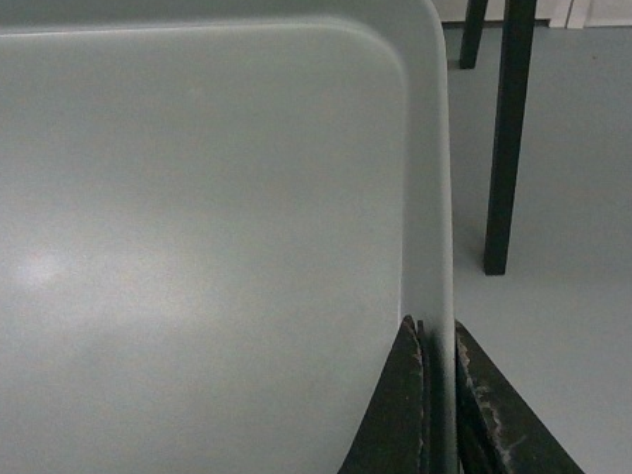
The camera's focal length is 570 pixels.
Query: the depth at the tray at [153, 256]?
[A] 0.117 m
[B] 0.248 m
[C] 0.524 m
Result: [A]
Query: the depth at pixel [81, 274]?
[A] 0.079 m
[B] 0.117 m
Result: [B]
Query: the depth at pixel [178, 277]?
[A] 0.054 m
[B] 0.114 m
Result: [B]
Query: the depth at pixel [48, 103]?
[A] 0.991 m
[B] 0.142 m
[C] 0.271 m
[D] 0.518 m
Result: [B]
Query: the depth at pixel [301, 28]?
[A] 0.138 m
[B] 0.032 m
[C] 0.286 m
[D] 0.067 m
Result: [A]
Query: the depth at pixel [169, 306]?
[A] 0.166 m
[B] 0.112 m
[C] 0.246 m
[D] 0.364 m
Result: [B]
